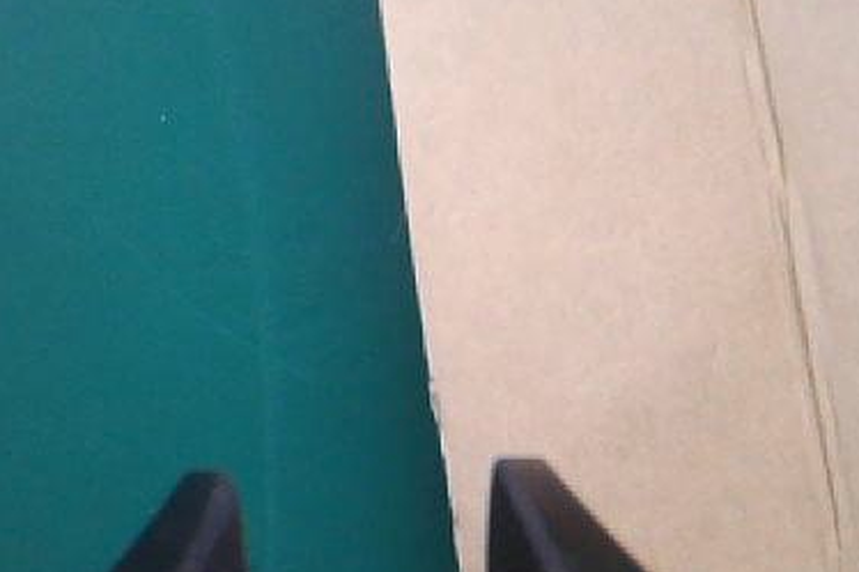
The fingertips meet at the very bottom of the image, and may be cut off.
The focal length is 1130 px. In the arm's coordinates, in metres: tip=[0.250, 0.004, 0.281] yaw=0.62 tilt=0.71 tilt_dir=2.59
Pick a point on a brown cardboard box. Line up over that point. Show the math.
Brown cardboard box: at (740, 21)
Where the gripper would land: (608, 559)
Gap right in the image ≈ 0.051 m
Gap up in the image ≈ 0.150 m
Image right, in the arm's axes = (cos(yaw), sin(yaw)) = (cos(0.62), sin(0.62)) = (0.814, 0.581)
Image up, in the arm's axes = (-sin(yaw), cos(yaw)) = (-0.581, 0.814)
Move = gap right * image right + gap up * image up = 0.051 * (0.814, 0.581) + 0.150 * (-0.581, 0.814) = (-0.046, 0.152) m
Goal = tip + move = (0.250, 0.004) + (-0.046, 0.152) = (0.204, 0.156) m
Distance to move = sqrt((-0.046)^2 + 0.152^2) = 0.159 m
Already lined up (within 0.02 m)? 0.159 >= 0.02, so no
